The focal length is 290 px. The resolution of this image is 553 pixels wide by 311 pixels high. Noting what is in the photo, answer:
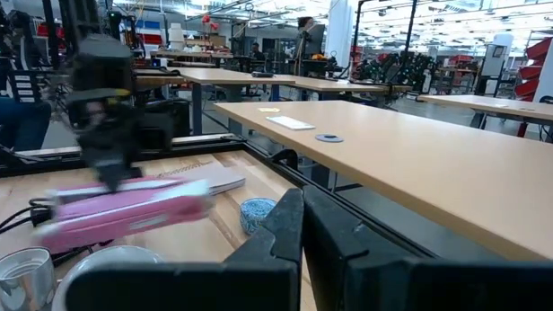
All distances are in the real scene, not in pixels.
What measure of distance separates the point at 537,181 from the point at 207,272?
0.690 meters

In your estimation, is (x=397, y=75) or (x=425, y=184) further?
(x=397, y=75)

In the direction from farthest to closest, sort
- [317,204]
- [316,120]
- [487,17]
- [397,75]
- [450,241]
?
[487,17], [397,75], [316,120], [450,241], [317,204]

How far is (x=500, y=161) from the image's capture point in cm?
62.9

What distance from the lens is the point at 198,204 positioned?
30.1 centimetres

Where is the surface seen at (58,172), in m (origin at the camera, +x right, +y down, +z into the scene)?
(-0.453, 0.035, 0.595)

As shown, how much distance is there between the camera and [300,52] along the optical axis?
3.652m

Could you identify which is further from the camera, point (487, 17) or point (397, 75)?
point (487, 17)

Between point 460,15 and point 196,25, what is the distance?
406.5 centimetres

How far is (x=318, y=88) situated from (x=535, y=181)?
2083 millimetres

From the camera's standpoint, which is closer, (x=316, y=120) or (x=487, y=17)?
(x=316, y=120)

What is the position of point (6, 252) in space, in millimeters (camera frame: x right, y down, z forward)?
(-330, 118, 350)

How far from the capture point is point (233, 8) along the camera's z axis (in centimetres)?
480.4

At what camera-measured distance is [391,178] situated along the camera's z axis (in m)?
0.507

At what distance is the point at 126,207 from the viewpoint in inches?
11.57

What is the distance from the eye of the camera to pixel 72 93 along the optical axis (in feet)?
1.116

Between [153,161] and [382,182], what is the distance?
1.675 feet

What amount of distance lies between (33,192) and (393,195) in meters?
0.612

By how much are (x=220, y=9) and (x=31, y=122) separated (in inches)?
148.62

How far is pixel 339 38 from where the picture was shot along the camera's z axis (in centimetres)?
414.1

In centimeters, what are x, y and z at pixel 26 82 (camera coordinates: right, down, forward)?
(-148.5, -43.4, 169.8)

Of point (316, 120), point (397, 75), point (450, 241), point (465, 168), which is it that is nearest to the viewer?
point (450, 241)

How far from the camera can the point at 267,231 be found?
0.235 feet
